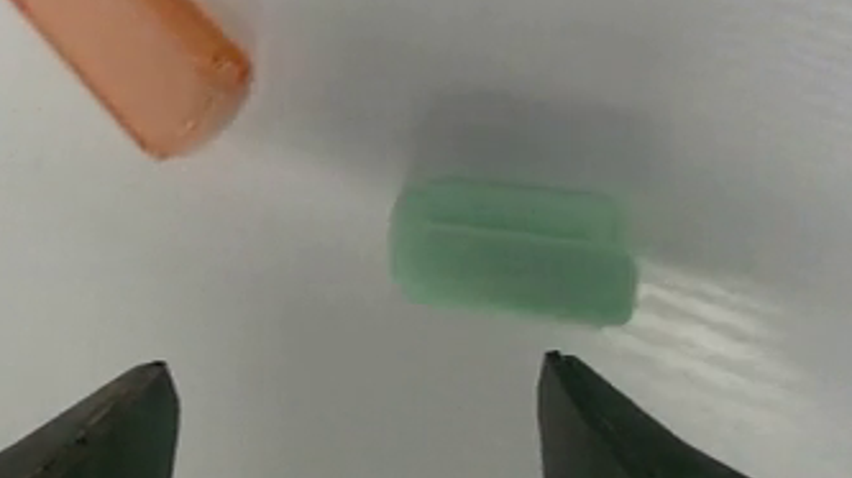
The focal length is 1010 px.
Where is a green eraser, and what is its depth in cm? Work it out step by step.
Pixel: (484, 244)
Edges: (393, 233), (637, 264)
Apparent size = √((637 − 393)² + (264 − 233)²) = 246 px
Physical size ≈ 4.3 cm
Distance from the camera = focal length × physical size ÷ apparent size = 1010 × 4.3 ÷ 246 = 17.7 cm
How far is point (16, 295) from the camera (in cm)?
23.8
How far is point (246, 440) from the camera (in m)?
0.23
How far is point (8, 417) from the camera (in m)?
0.25
